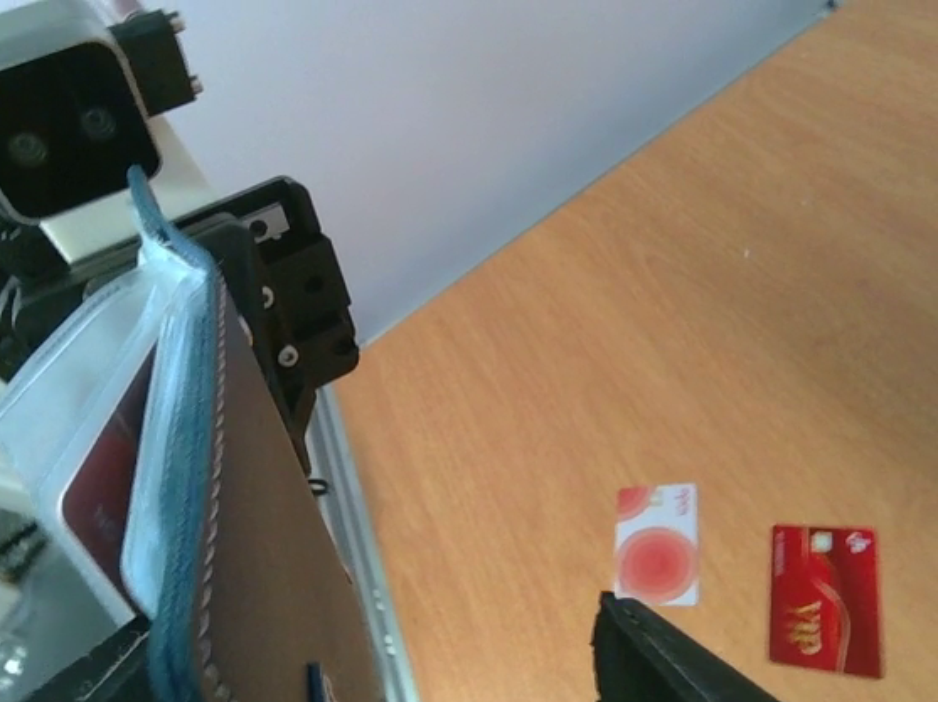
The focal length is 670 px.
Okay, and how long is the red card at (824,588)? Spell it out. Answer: eight centimetres
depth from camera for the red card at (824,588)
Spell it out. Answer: thirty-eight centimetres
